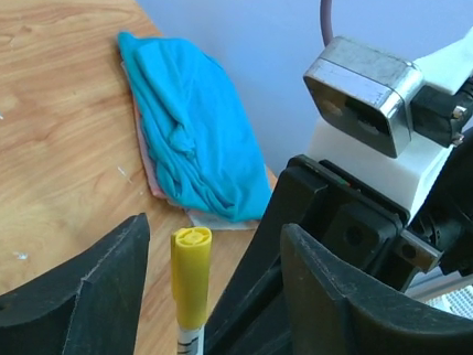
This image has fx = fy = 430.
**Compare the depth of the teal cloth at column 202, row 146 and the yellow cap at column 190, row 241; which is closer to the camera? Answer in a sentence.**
Measured from the camera, the closer of the teal cloth at column 202, row 146 and the yellow cap at column 190, row 241 is the yellow cap.

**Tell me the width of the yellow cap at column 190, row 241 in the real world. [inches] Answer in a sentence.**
From the image, the width of the yellow cap at column 190, row 241 is estimated at 0.5 inches.

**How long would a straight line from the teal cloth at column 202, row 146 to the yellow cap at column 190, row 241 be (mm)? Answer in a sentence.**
The segment joining the teal cloth at column 202, row 146 and the yellow cap at column 190, row 241 has a length of 432 millimetres.

